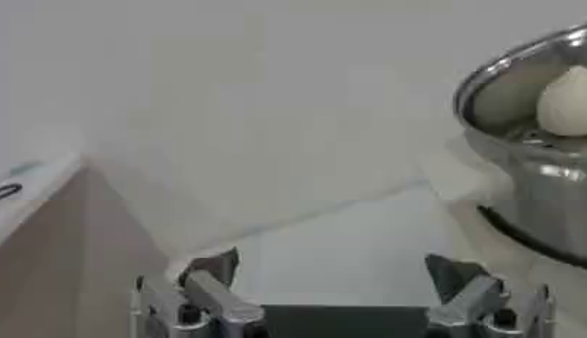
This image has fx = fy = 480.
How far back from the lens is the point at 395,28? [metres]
Approximately 0.646 metres.
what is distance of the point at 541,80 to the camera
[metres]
0.438 metres or so.
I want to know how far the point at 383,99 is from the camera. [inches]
Depth: 26.9 inches.
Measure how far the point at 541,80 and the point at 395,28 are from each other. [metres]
The distance is about 0.253 metres.
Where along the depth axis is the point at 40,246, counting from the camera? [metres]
Approximately 0.827 metres.
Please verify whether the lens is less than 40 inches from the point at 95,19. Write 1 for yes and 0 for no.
1
